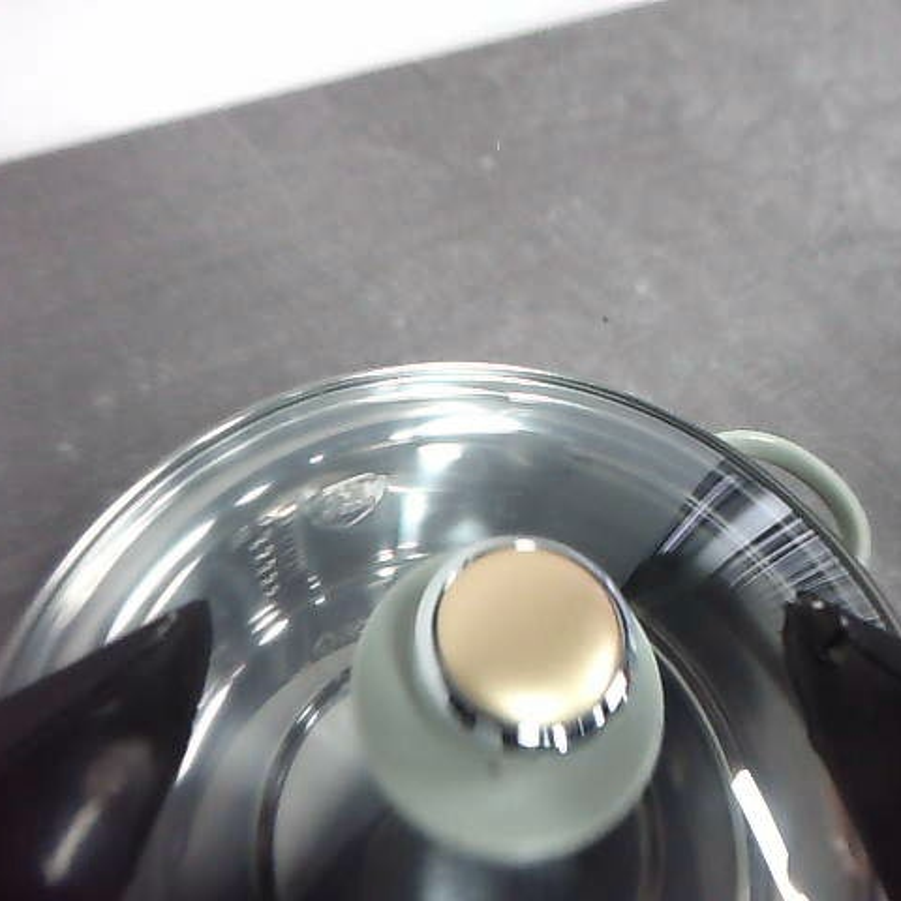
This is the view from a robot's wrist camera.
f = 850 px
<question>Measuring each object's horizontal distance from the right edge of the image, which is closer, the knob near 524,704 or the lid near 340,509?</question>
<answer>The knob</answer>
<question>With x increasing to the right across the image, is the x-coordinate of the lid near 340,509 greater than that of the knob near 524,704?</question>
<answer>No</answer>
